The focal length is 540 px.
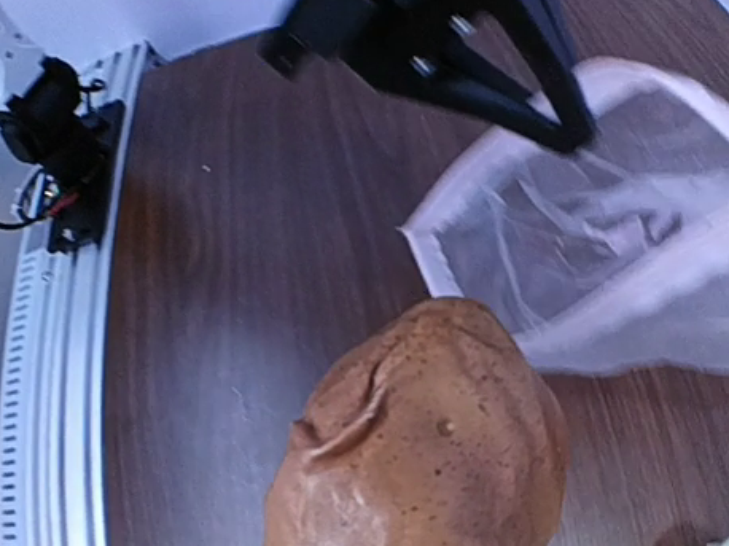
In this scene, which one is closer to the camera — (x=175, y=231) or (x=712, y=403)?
(x=712, y=403)

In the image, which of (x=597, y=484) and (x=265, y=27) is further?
(x=265, y=27)

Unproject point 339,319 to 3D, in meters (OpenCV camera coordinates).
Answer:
(-0.018, 0.033, 0.390)

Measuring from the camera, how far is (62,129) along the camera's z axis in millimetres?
452

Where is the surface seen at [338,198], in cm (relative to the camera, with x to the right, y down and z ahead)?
(-2.2, -6.1, 44.2)

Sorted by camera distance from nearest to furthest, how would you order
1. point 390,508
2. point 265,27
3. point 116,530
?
point 390,508 < point 116,530 < point 265,27

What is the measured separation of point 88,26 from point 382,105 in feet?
1.43

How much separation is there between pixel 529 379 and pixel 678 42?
546mm

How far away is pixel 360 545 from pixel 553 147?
0.507 ft

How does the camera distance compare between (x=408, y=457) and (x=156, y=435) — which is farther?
(x=156, y=435)

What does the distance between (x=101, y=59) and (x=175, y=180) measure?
1.038ft

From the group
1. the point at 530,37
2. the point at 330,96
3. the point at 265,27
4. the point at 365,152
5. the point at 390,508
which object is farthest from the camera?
the point at 265,27

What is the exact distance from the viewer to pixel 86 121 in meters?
0.56

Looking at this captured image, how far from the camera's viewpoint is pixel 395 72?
0.568 feet

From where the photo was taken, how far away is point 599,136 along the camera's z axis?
18.4 cm

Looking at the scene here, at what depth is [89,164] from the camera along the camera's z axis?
50.2 cm

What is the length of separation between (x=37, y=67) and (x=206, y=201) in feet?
0.67

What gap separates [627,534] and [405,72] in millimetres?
294

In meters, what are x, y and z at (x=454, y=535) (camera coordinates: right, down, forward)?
(0.013, 0.038, 0.072)

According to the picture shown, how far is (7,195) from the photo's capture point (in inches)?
21.96

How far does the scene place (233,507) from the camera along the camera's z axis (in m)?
0.34

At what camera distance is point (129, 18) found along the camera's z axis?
1.988ft

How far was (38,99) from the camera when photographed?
0.41 m
